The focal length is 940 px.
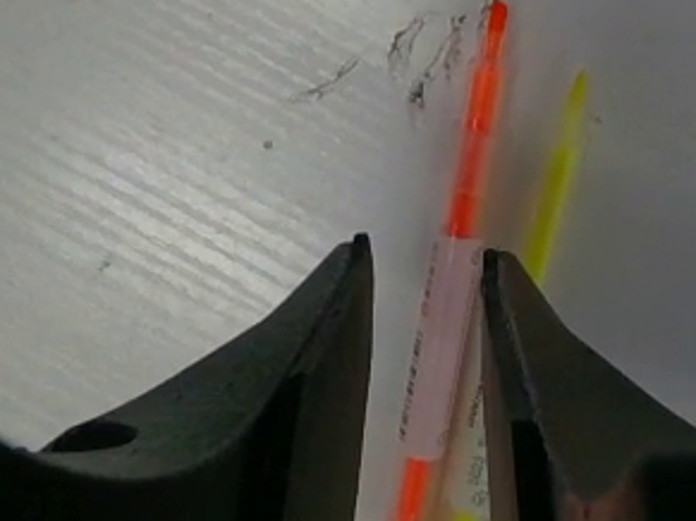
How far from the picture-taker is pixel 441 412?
0.203 m

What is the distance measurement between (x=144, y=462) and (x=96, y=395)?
15.1 cm

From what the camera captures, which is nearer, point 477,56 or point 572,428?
point 572,428

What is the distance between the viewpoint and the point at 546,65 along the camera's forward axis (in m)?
0.177

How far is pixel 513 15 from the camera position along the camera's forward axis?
0.175 metres

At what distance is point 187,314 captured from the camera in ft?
0.673

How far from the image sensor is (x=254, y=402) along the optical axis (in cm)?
8.8

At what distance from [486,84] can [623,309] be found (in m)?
0.055

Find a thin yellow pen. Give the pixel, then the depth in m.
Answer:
(558, 178), 0.184 m

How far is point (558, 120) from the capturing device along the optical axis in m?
0.180

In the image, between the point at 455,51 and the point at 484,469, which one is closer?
the point at 455,51

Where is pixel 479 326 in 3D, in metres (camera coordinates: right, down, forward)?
(0.027, 0.013, 0.189)

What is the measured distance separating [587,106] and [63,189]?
10.8 cm

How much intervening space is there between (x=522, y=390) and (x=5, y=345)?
0.499 ft

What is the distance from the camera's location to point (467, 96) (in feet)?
0.595

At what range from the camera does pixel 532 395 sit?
8.8cm

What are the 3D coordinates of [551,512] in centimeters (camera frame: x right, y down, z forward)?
(1.0, 1.3, 4.8)

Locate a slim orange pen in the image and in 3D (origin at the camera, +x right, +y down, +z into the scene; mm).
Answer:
(474,139), at (25, -24, 184)

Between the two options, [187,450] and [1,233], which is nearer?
[187,450]
